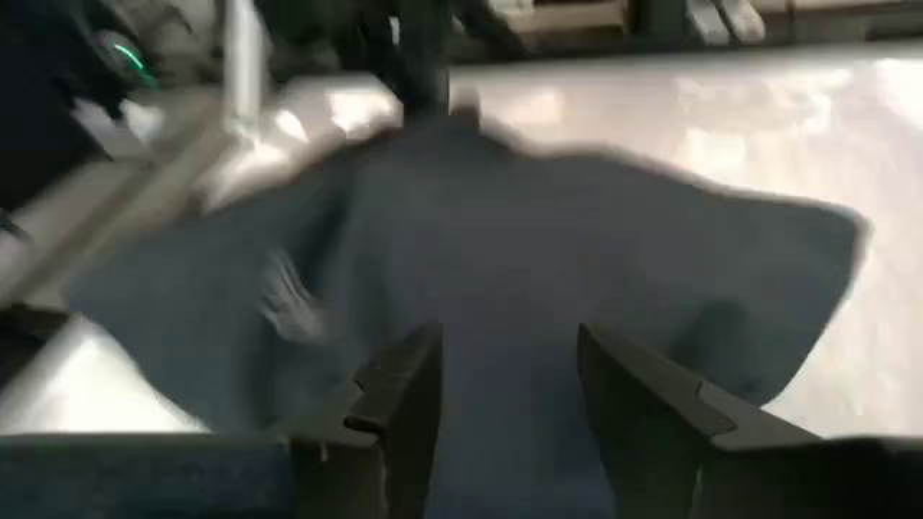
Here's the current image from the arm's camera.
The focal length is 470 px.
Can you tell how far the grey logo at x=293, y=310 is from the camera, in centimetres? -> 20.7 cm
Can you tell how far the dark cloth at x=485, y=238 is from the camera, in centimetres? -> 21.7 cm
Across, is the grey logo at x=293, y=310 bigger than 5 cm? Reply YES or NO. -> NO
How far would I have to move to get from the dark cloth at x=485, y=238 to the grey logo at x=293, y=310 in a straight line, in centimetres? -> 9.2 cm
